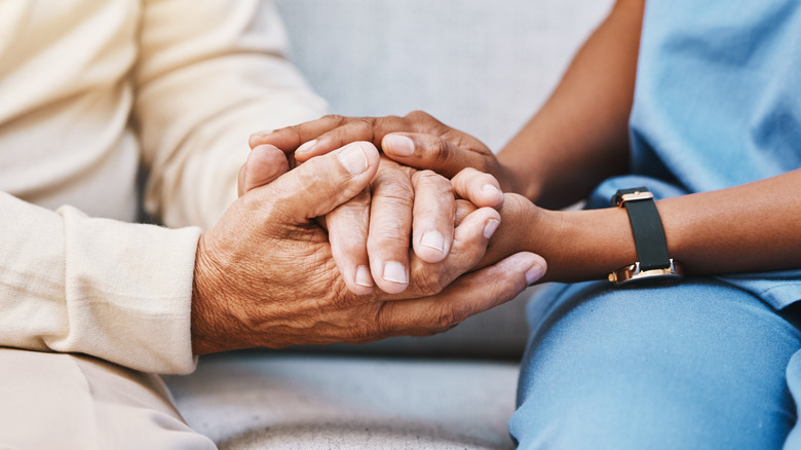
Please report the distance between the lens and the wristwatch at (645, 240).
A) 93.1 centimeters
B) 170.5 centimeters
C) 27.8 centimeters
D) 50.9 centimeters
D
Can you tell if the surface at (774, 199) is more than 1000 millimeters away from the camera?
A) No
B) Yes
A
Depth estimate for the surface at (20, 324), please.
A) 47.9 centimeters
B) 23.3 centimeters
A
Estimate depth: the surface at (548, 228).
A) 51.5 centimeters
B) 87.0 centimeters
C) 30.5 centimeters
A
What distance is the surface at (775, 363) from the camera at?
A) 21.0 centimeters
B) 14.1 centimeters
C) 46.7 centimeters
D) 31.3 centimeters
C
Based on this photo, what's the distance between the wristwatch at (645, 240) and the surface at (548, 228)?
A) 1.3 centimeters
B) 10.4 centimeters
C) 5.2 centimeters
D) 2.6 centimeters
C
